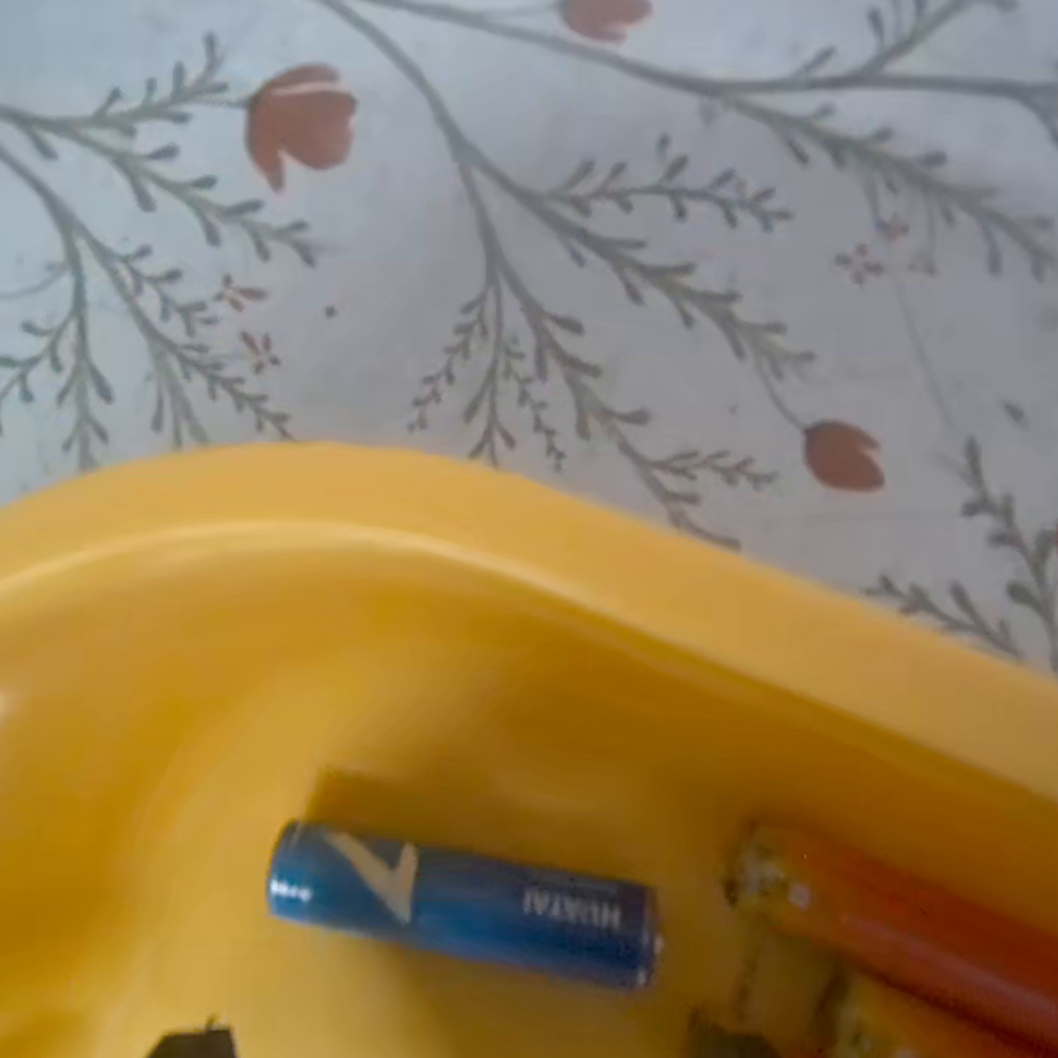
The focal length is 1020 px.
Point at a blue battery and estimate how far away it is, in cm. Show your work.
Pixel: (476, 907)
Edge pixels: (270, 867), (658, 942)
Apparent size = √((658 − 270)² + (942 − 867)²) = 395 px
Physical size ≈ 4.3 cm
Depth = focal length × physical size / apparent size = 1020 × 4.3 / 395 = 11.1 cm
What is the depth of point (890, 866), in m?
0.11
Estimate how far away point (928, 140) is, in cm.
12.7
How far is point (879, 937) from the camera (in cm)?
10.9
